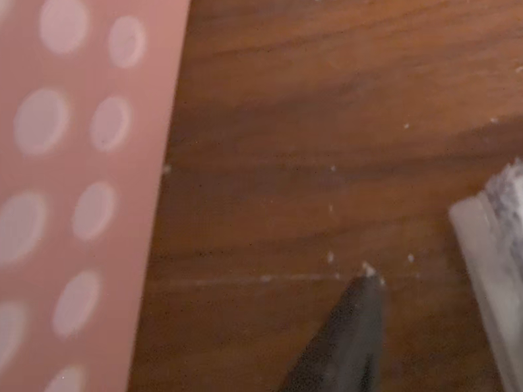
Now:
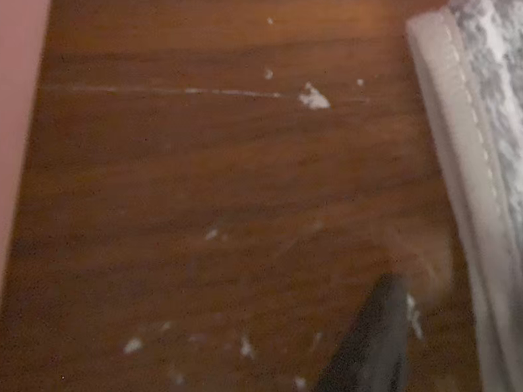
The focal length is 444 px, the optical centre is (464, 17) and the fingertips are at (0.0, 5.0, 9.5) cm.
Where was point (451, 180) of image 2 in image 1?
[498, 356]
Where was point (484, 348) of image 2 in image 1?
out of view
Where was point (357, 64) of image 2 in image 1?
[407, 241]
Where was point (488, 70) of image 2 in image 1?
out of view
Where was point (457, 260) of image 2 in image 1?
out of view
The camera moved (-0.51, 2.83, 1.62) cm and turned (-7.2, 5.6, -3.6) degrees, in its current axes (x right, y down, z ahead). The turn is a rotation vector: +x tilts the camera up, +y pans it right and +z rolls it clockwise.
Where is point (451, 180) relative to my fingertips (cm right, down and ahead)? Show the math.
Match in image 1: (498, 356)
Lens distortion: small, but non-square pixels can throw off triangulation
Depth by eye ≈ 9.5 cm
Right of the camera ≈ -0.3 cm
Down from the camera ≈ 3.3 cm
From the fingertips = (right, down, depth) - fingertips = (-0.3, 3.3, 9.5) - (0.0, 5.0, 9.5) = (-0.3, -1.7, 0.0) cm
Between the fingers? maybe
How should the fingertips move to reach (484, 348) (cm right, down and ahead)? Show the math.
Match in image 1: out of view, so can't triangulate
Depth by eye ≈ 9.6 cm
Right of the camera ≈ 0.4 cm
Down from the camera ≈ 6.7 cm
From the fingertips = (right, down, depth) - fingertips = (0.4, 6.7, 9.6) - (0.0, 5.0, 9.5) = (0.4, 1.7, 0.1) cm
Between the fingers? maybe
